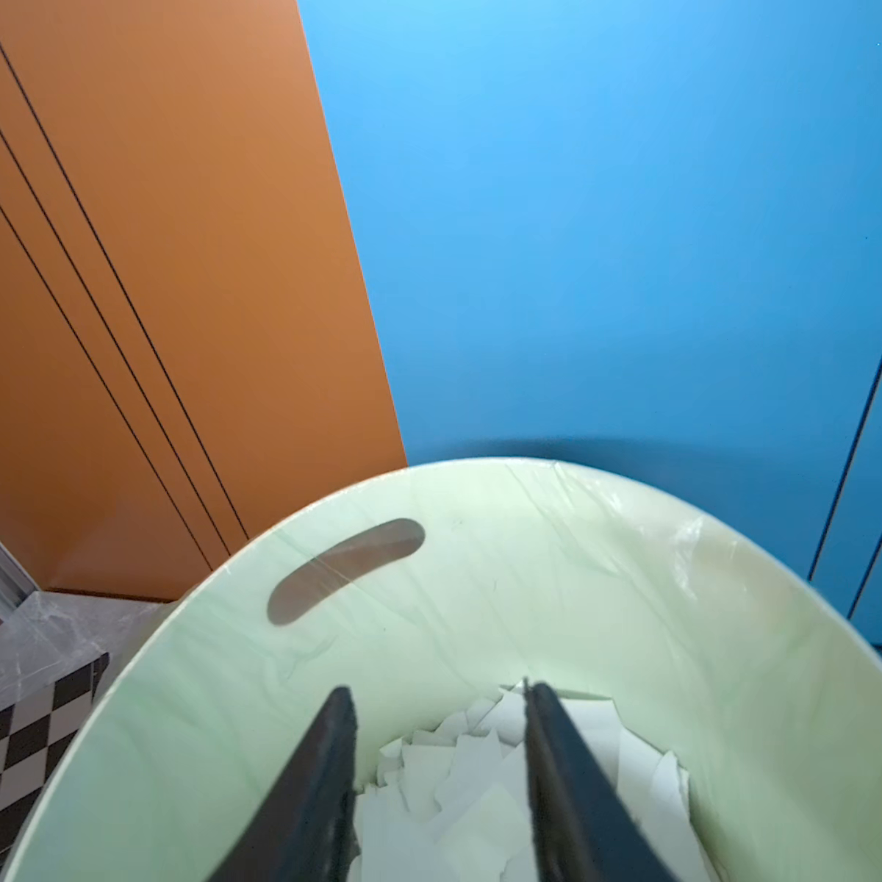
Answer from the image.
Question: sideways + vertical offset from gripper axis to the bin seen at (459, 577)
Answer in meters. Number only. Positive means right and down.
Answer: [+0.008, +0.112]

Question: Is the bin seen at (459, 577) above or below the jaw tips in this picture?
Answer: above

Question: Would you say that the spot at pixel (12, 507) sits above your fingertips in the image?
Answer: yes

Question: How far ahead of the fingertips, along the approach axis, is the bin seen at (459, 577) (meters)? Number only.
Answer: 0.159

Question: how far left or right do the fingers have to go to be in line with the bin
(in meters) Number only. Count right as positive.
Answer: +0.008

